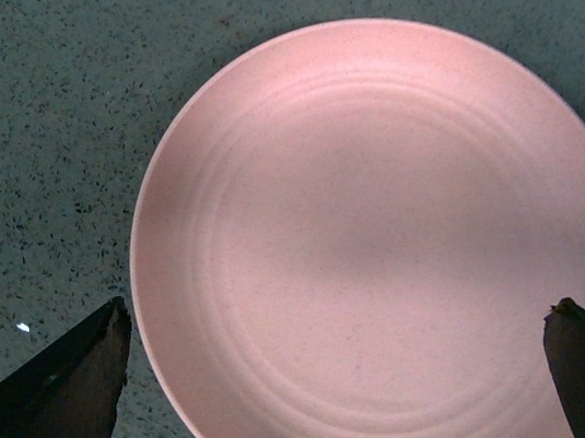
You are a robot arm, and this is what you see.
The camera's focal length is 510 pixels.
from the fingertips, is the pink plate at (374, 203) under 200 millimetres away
yes
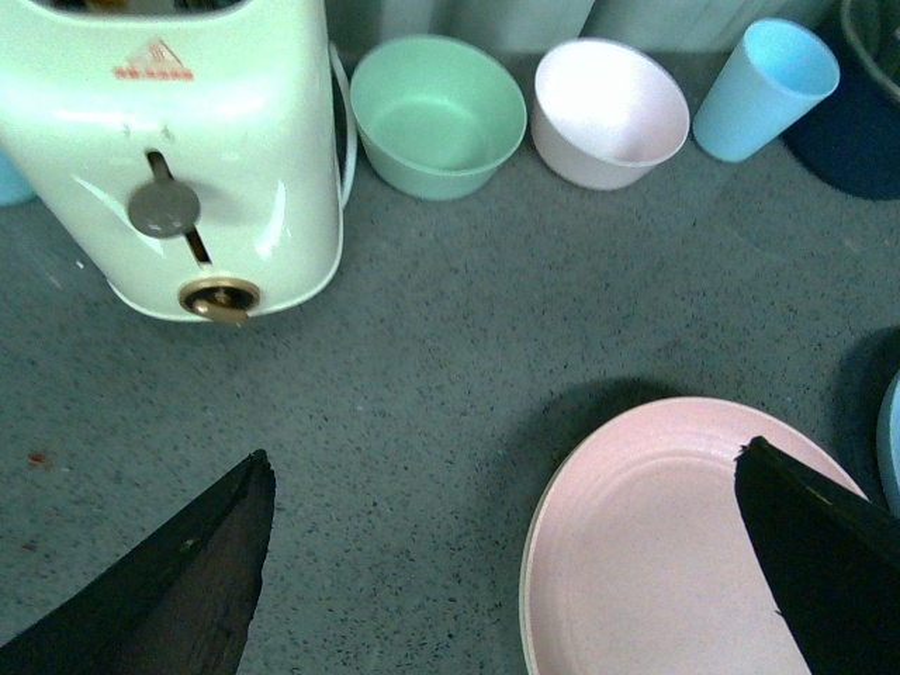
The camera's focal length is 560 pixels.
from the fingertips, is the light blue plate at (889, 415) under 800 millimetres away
yes
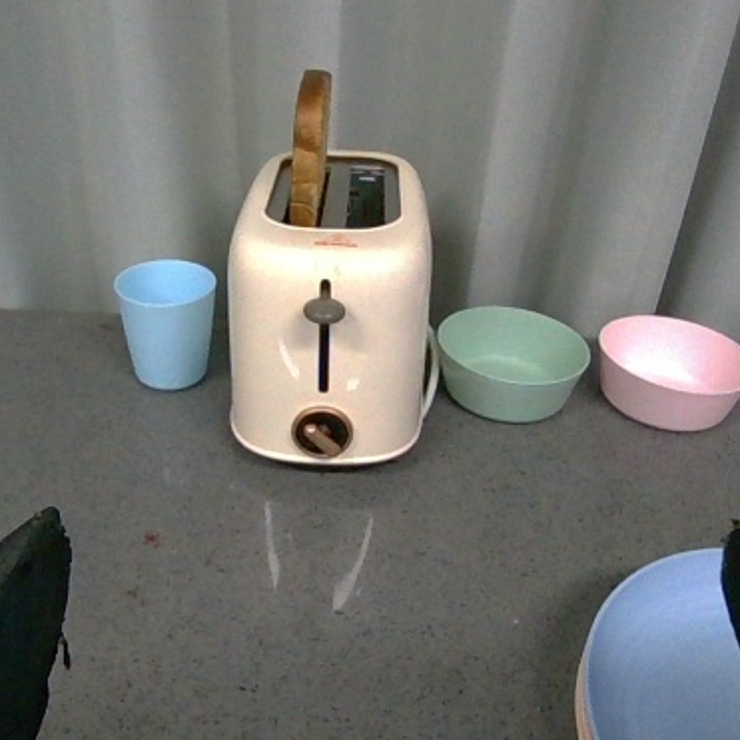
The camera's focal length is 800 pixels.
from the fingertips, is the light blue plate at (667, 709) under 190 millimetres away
no
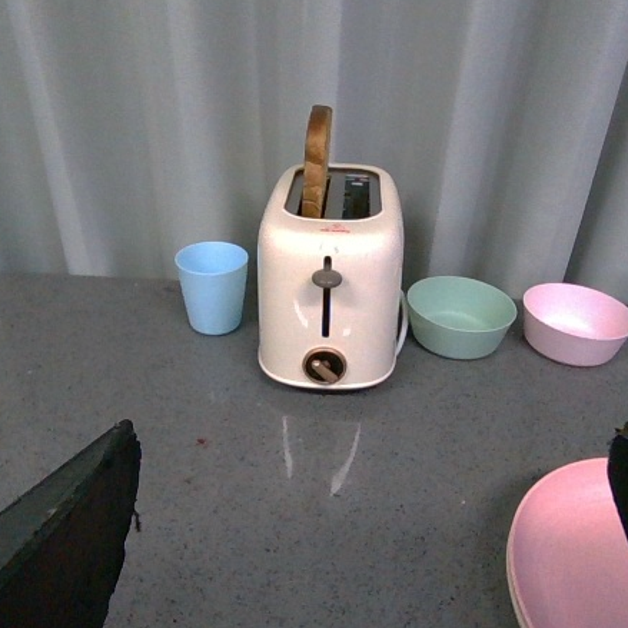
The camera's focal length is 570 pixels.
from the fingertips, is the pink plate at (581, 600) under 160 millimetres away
no
